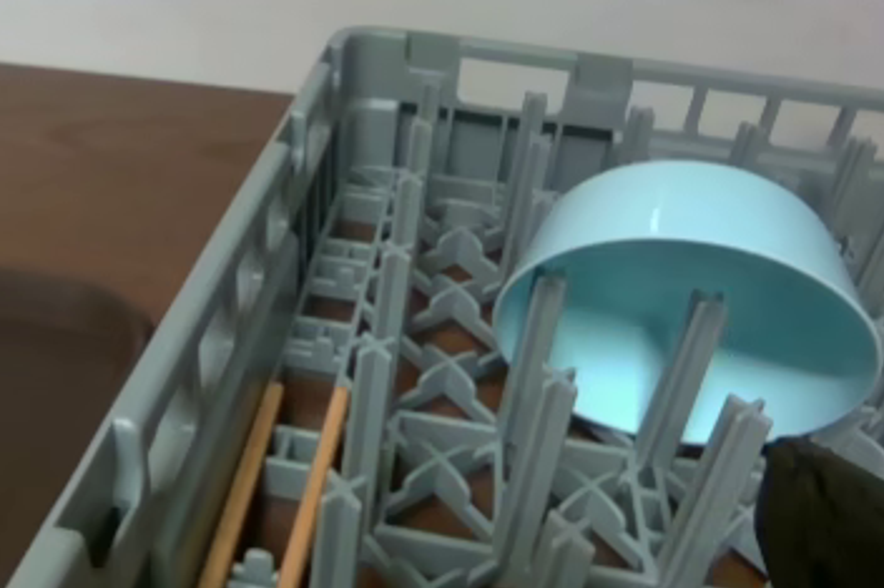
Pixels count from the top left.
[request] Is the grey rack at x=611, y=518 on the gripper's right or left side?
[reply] right
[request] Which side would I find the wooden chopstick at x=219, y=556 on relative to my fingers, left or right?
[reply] left
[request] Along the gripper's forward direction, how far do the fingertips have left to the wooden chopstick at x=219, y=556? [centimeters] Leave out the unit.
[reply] 11.4
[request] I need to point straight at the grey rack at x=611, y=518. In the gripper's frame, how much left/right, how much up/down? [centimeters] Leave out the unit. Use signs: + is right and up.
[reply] [9.1, -14.1]
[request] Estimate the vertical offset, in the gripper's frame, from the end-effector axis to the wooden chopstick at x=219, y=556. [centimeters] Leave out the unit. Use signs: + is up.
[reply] -13.2
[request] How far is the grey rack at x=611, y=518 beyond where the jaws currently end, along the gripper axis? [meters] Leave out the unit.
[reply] 0.139
